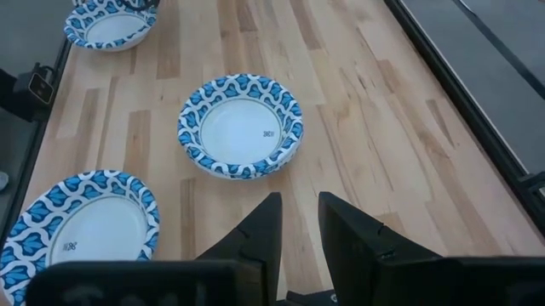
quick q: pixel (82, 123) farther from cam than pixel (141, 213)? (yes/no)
Yes.
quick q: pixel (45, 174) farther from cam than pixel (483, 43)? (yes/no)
No.
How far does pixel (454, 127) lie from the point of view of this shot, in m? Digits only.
0.470
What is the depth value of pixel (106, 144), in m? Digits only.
0.454
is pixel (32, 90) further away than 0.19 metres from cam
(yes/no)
Yes.
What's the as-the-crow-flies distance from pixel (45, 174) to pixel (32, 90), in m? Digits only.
0.150
